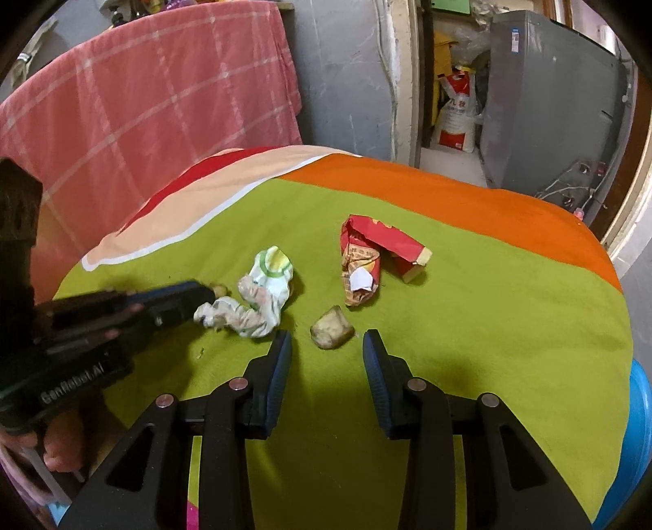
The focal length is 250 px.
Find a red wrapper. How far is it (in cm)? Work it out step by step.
Pixel: (363, 238)
Opposite edges: (342, 260), (430, 257)
Size in pixels = sqrt((430 - 342)^2 + (260 - 257)^2) = 88 px
Actual size ≈ 4.4 cm
Distance = focal length * actual size / size in pixels = 250 * 4.4 / 88 = 12.5 cm
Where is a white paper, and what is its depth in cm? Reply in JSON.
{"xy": [361, 278], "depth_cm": 11.8}
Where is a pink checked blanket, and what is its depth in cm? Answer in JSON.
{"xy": [170, 89], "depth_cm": 21.1}
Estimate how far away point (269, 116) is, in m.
0.396
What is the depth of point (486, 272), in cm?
12.4
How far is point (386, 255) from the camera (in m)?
0.138
